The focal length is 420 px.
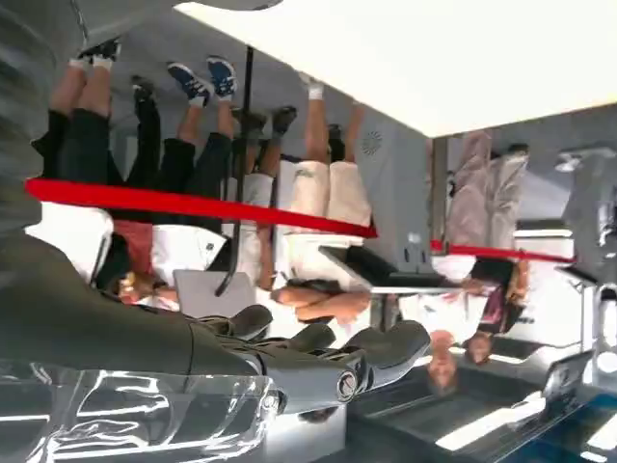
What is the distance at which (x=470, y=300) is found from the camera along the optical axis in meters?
2.572

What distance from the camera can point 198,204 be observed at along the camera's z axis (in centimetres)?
119.1

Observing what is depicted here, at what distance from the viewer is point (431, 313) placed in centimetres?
254.6

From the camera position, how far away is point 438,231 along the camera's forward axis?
2.123m

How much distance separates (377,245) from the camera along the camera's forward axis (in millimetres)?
1546

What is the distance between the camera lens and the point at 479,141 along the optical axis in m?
2.612

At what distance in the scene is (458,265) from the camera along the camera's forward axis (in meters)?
2.427

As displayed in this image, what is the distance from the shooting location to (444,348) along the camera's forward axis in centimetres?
248.6
